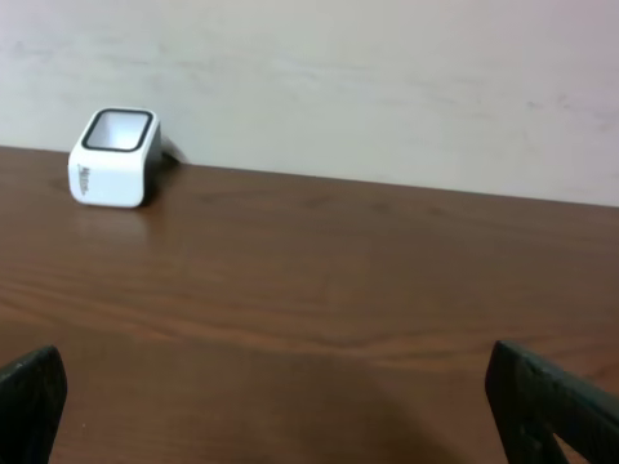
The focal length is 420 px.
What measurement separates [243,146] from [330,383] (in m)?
0.392

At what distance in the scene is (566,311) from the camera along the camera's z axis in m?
0.407

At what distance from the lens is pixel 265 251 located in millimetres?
430

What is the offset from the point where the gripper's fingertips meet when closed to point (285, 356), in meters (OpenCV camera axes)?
(-0.009, 0.059, 0.219)

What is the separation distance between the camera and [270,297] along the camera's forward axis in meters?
0.370

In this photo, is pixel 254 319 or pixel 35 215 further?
pixel 35 215

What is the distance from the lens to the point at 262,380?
292 mm

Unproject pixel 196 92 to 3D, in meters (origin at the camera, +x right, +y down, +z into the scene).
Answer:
(-0.154, -0.191, 0.558)

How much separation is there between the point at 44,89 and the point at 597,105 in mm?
743

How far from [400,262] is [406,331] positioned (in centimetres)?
10.4

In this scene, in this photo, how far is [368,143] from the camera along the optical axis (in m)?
0.593

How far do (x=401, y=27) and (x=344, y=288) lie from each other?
335 millimetres

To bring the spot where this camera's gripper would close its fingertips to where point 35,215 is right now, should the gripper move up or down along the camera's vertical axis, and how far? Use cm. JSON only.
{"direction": "up", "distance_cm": 5.2}

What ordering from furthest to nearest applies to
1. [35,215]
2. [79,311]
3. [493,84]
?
1. [493,84]
2. [35,215]
3. [79,311]

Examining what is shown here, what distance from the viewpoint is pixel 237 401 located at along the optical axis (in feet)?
0.901

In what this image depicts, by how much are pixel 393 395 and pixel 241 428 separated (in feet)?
0.355

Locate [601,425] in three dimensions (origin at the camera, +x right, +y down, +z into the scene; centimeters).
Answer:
(4.5, 3.0, 6.9)

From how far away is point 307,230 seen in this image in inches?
18.87

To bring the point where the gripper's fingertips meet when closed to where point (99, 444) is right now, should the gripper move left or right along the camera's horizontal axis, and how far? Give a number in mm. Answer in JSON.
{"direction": "left", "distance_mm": 114}

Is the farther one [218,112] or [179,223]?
[218,112]

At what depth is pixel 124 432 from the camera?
24.3 centimetres

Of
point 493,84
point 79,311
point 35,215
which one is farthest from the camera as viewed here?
point 493,84

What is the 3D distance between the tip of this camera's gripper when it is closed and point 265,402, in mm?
200

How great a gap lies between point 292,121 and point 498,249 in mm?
304

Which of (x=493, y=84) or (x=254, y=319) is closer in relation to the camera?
(x=254, y=319)

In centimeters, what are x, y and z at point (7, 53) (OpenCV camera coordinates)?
(-41.5, -24.6, 53.3)

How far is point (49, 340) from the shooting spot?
0.294 m
